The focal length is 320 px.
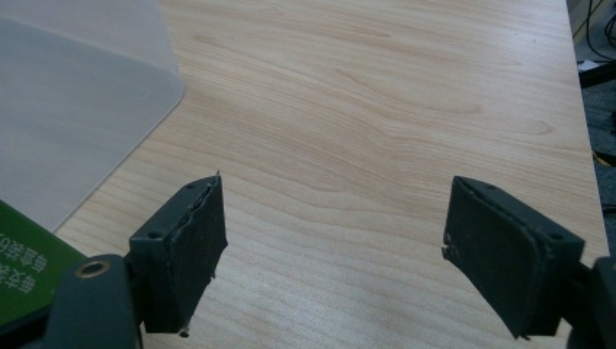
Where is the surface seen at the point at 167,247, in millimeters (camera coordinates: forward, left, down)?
(66, 29, 15)

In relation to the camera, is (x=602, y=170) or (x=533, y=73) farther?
(x=602, y=170)

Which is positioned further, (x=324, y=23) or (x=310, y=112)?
(x=324, y=23)

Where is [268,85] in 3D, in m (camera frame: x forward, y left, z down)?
(0.214, 0.027, -0.060)

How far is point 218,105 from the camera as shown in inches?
7.96

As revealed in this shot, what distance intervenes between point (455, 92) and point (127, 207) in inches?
8.29

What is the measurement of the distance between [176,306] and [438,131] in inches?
6.75

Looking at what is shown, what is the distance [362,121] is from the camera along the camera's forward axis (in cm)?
19.5

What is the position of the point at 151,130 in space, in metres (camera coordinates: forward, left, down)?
(0.188, 0.093, -0.026)

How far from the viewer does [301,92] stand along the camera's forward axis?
0.688ft

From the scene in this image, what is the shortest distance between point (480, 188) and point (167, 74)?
0.19 meters

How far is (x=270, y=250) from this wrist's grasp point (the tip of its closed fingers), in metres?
0.05

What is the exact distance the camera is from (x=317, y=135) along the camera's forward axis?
18.8 cm

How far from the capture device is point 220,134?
0.615 ft

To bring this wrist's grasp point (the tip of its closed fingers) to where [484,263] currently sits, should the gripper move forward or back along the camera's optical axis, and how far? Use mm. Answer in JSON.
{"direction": "back", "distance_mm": 33}

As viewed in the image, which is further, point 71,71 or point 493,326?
point 71,71

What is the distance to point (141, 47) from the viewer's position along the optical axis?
193 millimetres

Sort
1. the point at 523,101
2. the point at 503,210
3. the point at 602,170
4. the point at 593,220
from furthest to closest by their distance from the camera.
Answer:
the point at 602,170 → the point at 523,101 → the point at 593,220 → the point at 503,210

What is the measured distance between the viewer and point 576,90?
21.4 centimetres

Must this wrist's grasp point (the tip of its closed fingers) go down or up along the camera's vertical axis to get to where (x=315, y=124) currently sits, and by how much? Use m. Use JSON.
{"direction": "up", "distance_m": 0.037}

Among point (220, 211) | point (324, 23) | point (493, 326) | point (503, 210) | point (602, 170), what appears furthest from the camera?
point (602, 170)

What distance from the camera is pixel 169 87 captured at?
19.8 cm

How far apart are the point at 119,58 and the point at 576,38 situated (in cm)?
154.2

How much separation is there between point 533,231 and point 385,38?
0.22 metres

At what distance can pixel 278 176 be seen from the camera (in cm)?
17.0

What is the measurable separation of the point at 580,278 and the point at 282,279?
0.10 metres

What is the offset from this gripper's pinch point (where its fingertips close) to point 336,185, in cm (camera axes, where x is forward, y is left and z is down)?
(5.5, -0.7, -0.1)
